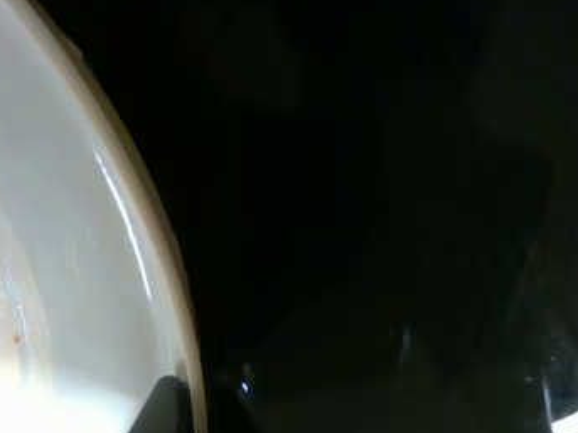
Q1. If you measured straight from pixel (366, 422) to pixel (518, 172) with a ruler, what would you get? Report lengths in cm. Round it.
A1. 5 centimetres.

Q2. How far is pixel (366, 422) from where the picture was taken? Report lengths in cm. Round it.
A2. 10 centimetres.

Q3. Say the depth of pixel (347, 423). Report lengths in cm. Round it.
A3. 10 centimetres.

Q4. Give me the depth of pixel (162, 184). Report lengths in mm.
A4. 90 millimetres.

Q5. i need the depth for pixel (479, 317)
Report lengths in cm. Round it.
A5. 9 centimetres.

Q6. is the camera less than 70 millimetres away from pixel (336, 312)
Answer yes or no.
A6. No.

